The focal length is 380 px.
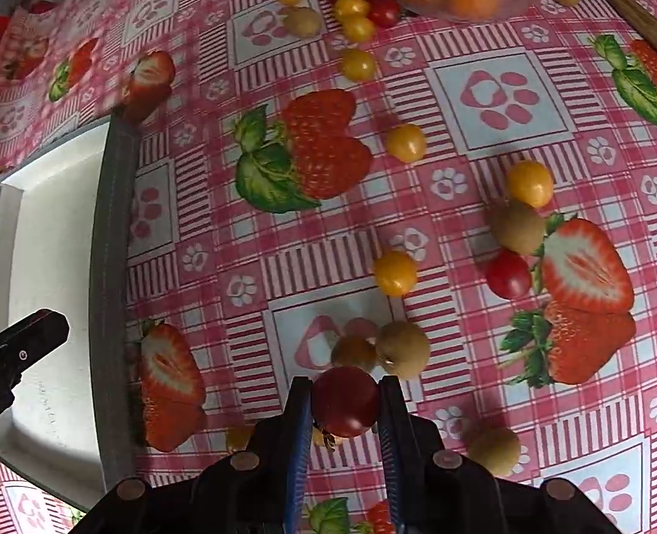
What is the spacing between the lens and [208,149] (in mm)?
241

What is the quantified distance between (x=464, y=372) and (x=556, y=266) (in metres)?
0.074

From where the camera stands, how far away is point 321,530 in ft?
0.593

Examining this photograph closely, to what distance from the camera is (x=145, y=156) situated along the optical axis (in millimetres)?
258

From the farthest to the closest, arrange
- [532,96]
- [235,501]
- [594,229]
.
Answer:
[532,96], [594,229], [235,501]

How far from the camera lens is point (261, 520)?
59 millimetres

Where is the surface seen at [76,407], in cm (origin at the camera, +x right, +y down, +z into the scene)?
(-20.5, 10.8, 23.9)

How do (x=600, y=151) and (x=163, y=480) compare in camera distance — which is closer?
(x=600, y=151)

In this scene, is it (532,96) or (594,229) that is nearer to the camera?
(594,229)

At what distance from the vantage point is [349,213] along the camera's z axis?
0.206m

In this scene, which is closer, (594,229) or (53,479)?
(594,229)

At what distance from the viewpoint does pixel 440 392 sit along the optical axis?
0.584ft

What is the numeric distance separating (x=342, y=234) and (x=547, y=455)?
6.49 inches

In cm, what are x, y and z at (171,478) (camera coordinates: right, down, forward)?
(-10.9, 14.1, 21.2)

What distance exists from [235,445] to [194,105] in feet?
0.766

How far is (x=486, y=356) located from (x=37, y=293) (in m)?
0.363

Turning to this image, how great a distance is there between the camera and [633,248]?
158mm

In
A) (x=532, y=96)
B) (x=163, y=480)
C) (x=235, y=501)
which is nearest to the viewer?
(x=235, y=501)

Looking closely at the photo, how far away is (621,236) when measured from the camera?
161mm

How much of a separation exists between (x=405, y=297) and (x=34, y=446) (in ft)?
1.209

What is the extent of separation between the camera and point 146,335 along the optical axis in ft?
0.763

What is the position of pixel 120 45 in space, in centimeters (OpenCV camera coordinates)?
(-22.2, -23.9, 30.7)

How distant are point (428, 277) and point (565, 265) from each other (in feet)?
0.246
